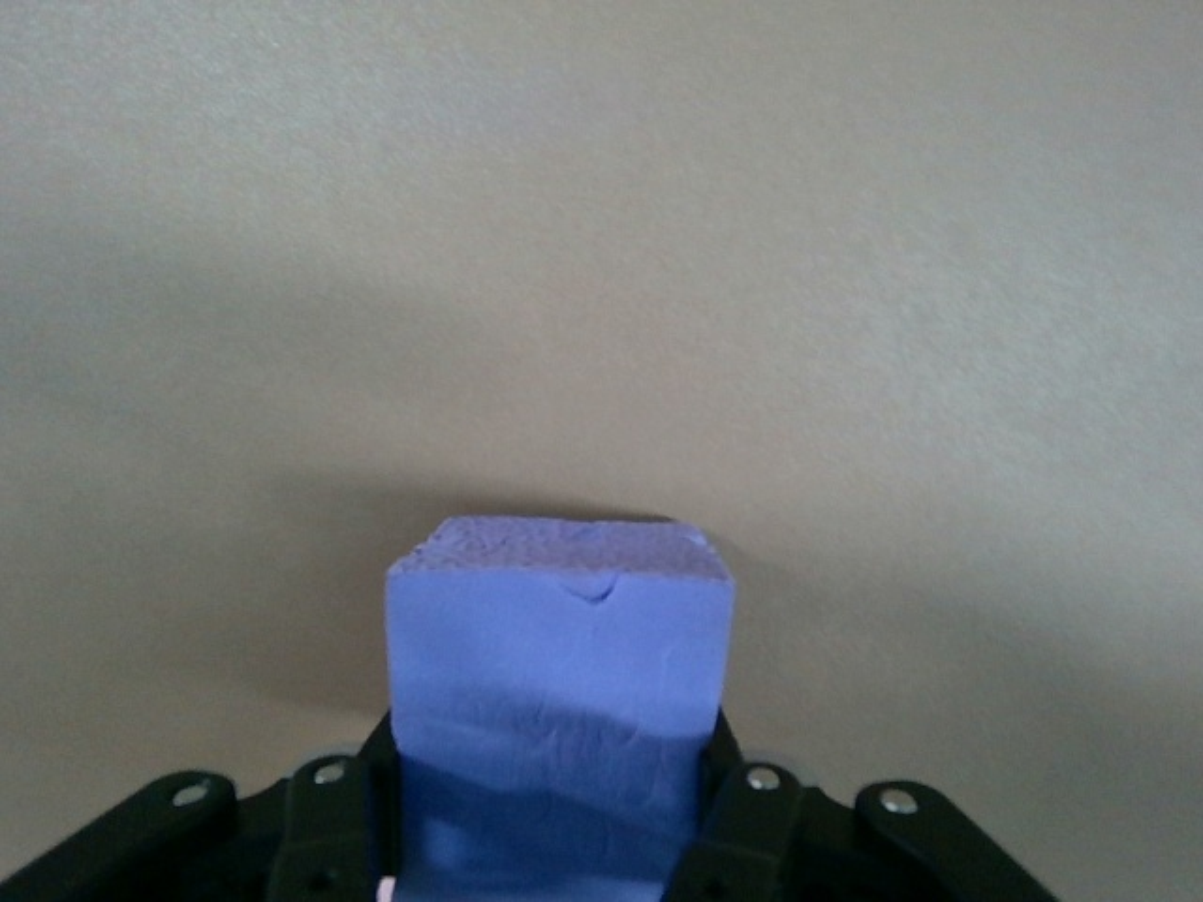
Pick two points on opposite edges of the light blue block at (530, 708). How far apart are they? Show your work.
Real size ≈ 5.4 cm
Edges: (394, 707), (717, 711)
Apparent size = √((717 − 394)² + (711 − 707)²) = 323 px
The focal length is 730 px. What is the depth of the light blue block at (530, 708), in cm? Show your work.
Depth = focal length × real size / apparent size = 730 × 5.4 / 323 = 12.2 cm
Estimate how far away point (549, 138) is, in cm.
16.3
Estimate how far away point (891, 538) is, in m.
0.183
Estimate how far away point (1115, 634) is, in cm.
18.9
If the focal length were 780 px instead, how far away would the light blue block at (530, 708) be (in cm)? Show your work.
Depth = focal length × real size / apparent size = 780 × 5.4 / 323 = 13.0 cm
